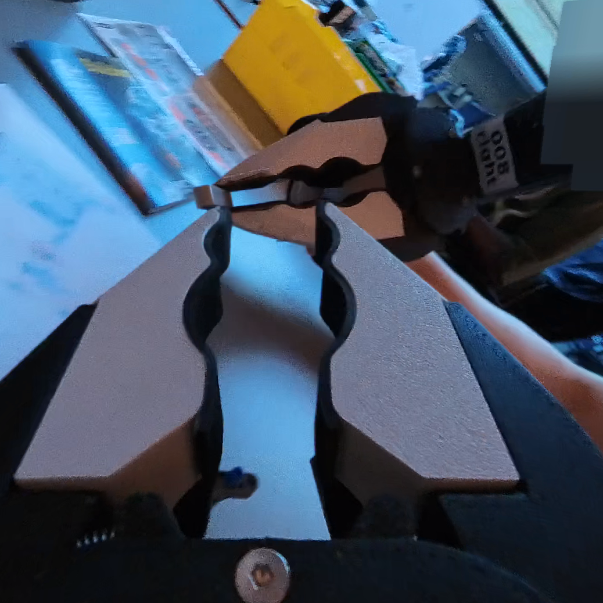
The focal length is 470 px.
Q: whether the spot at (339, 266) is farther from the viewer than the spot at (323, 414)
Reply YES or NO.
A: YES
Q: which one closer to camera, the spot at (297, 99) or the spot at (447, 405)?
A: the spot at (447, 405)
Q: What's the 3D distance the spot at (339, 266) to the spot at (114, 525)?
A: 64 millimeters
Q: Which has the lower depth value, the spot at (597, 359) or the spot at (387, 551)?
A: the spot at (387, 551)
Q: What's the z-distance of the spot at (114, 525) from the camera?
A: 68 millimeters
